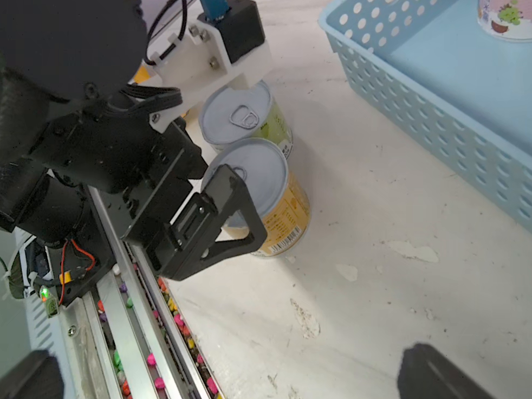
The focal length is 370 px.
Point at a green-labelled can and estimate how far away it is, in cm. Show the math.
Location: (241, 113)
Opposite edges: (201, 113), (285, 119)
Size in pixels = sqrt((285 - 201)^2 + (119 - 113)^2) = 84 px
Actual size: about 8.1 cm
Distance from the camera = focal length * actual size / size in pixels = 370 * 8.1 / 84 = 35.7 cm
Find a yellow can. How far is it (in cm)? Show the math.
Location: (255, 160)
Opposite edges: (229, 145), (295, 242)
Size in pixels = sqrt((295 - 229)^2 + (242 - 145)^2) = 117 px
Actual size: about 9.2 cm
Distance from the camera = focal length * actual size / size in pixels = 370 * 9.2 / 117 = 29.1 cm
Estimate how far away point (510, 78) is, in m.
0.291
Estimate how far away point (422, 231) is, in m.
0.265
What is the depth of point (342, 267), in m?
0.279
